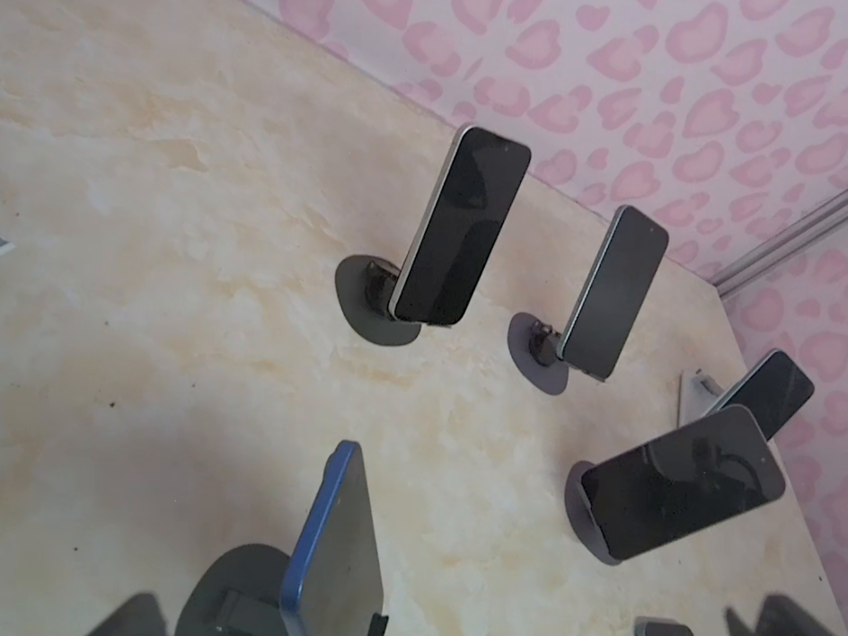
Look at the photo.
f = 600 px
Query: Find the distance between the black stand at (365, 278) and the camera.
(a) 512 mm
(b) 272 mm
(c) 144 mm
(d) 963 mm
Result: a
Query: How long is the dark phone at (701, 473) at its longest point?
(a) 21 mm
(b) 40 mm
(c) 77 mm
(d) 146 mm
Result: d
